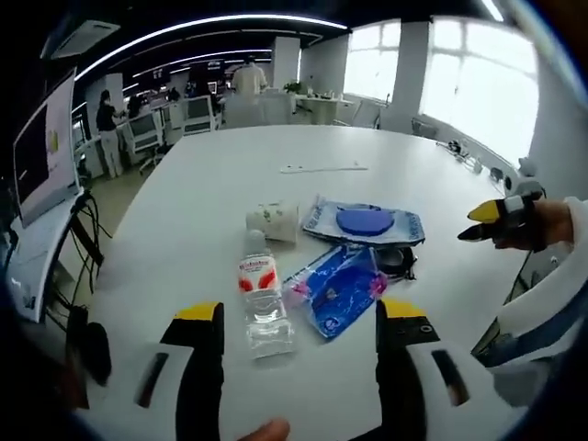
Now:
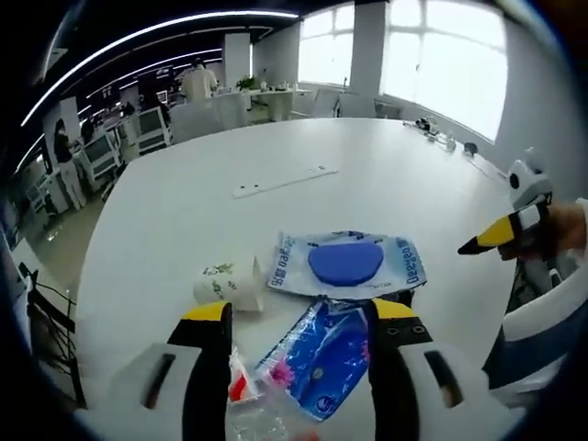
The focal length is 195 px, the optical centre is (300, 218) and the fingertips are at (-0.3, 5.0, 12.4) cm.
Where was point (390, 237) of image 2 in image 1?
[401, 210]
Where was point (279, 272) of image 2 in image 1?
[313, 221]
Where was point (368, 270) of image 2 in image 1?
[381, 227]
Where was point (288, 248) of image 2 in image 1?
[322, 207]
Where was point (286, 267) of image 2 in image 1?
[318, 219]
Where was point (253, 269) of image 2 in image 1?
[296, 209]
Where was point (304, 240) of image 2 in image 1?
[335, 204]
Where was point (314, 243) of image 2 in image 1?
[342, 208]
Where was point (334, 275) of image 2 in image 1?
[354, 227]
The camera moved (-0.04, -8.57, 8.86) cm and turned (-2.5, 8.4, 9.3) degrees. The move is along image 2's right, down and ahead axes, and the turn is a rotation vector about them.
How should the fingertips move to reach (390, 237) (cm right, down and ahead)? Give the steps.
Match in image 1: (401, 210)
Lens distortion: too large to triangulate
Estimated depth ~ 27.6 cm
Right of the camera ~ 13.7 cm
Down from the camera ~ 3.0 cm
From the fingertips = (right, down, depth) - fingertips = (13.7, 3.0, 27.6) - (-0.3, 5.0, 12.4) = (14.0, -2.0, 15.2) cm
Between the fingers? no
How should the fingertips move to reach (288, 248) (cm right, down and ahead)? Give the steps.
Match in image 1: (322, 207)
Lens distortion: small
Without the rotation = (322, 207) rotated by (2.5, -8.4, -9.3) degrees = (291, 197)
Parallax in y = 197 - 248 = -51 px
Pixels from centre = 197 - 218 = -21 px
Depth = (focal length * move down - pixels from centre * move ahead) / parallax = (195 * (-8.57) - (-21) * 8.86) / (-51) = (-1671.15 - (-186.06)) / (-51) = -1485.09 / (-51) = 29.1 cm
Right of the camera = (x - centre x) * depth / focal length = (288 - 300) * 29.1 / 195 = -1.8 cm
Down from the camera = (y - centre y) * depth / focal length = (248 - 218) * 29.1 / 195 = 4.5 cm
From the fingertips = (right, down, depth) - fingertips = (-1.8, 4.5, 29.1) - (-0.3, 5.0, 12.4) = (-1.5, -0.5, 16.7) cm
Between the fingers? no
